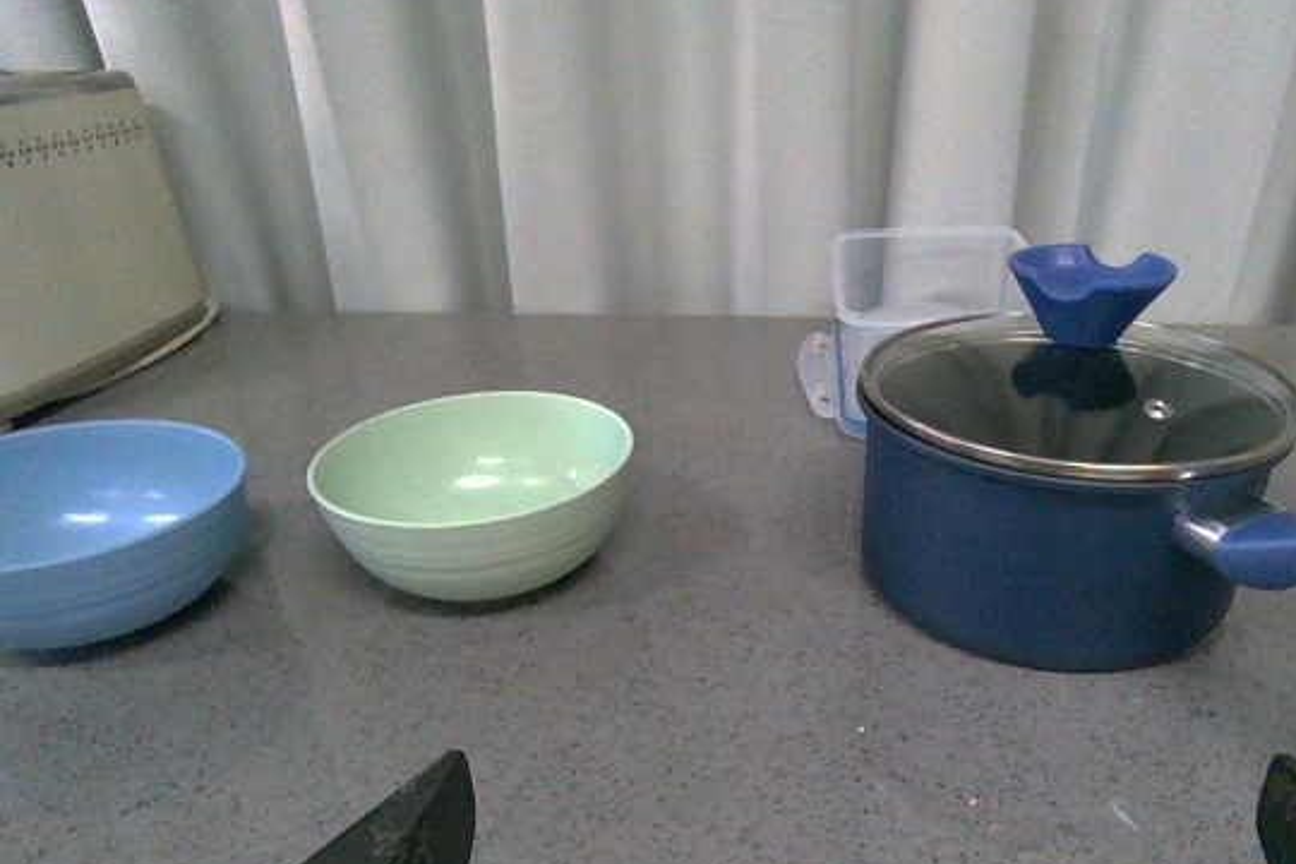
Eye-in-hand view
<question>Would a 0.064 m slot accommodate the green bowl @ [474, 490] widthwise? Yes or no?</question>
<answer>No.</answer>
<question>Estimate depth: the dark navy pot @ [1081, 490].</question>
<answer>Approximately 316 mm.</answer>
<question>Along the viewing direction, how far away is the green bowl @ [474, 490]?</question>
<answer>Roughly 467 mm.</answer>
